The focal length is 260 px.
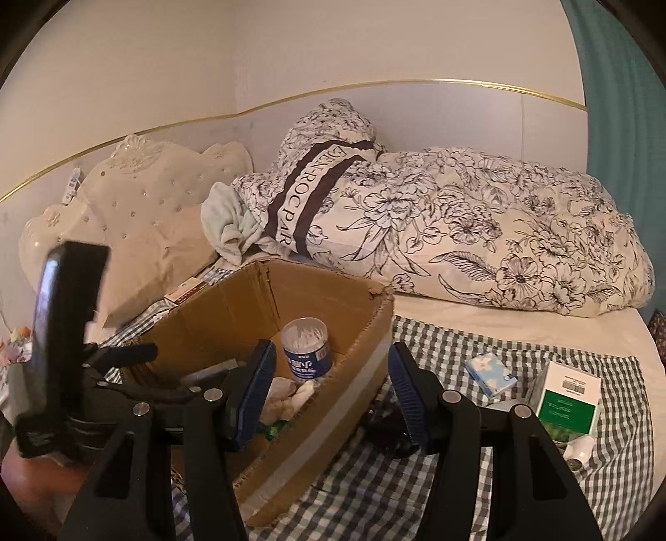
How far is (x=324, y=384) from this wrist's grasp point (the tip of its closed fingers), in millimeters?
69

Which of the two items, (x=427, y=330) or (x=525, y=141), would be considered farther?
(x=525, y=141)

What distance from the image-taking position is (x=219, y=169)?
55.80 inches

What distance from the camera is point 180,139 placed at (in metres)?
1.199

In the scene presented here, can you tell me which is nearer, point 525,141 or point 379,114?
point 525,141

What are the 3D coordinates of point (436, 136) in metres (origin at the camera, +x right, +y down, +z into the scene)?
(0.473, -0.653, 0.972)

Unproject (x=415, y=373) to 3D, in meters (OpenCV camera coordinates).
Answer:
(0.034, 0.039, 0.098)

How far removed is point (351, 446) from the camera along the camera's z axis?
0.265 meters

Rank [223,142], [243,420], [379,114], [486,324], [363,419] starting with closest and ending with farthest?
1. [243,420]
2. [363,419]
3. [486,324]
4. [379,114]
5. [223,142]

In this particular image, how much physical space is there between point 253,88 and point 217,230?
51.65 inches

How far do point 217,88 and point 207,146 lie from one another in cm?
46.6

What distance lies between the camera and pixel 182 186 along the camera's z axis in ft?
4.031

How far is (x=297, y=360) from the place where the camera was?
1.012 ft

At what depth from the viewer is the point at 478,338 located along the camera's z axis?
1.274ft

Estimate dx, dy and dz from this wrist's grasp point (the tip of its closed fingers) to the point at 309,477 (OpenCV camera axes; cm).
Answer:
(-2.2, 14.9, 5.9)

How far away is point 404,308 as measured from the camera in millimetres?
488

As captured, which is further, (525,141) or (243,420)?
(525,141)

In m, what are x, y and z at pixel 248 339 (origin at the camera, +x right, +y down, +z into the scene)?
(-0.139, 0.098, 0.402)

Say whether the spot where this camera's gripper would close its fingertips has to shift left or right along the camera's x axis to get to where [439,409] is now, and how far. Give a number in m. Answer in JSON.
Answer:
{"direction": "right", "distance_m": 0.038}

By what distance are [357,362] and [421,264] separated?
30.4 centimetres

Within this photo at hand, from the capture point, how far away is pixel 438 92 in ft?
2.788

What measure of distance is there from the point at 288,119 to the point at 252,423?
163.1cm

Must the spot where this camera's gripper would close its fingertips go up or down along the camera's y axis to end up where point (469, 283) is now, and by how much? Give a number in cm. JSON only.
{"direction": "up", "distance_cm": 3.0}

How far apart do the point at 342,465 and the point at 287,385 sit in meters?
0.121

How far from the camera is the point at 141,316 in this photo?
1.633 ft

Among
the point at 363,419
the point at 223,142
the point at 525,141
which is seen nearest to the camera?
the point at 363,419

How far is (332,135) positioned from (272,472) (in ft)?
2.774
